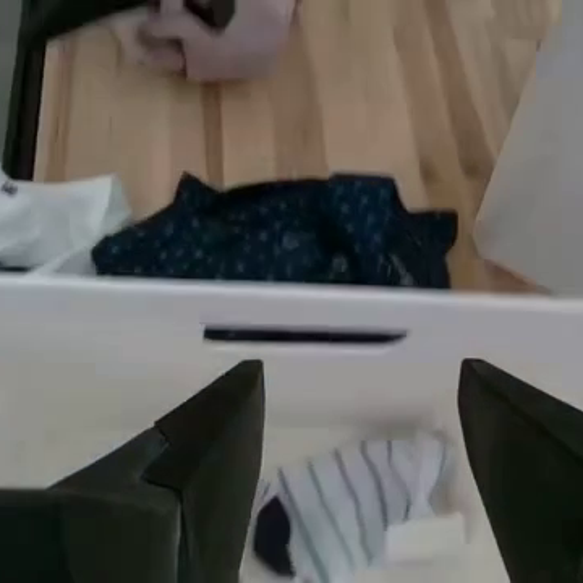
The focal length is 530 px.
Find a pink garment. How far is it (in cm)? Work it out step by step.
Position in the image: (167, 39)
Edges: (120, 41), (284, 41)
Size in the image = 284 - 120 = 164 px
Actual size ≈ 12.5 cm
Distance = focal length * actual size / size in the image = 530 * 12.5 / 164 = 40.4 cm
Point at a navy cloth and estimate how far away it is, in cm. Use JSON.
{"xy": [311, 232], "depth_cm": 36.3}
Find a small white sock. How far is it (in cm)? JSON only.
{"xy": [358, 488], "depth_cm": 36.1}
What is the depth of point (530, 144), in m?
0.370
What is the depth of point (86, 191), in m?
0.380
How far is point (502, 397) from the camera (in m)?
0.084
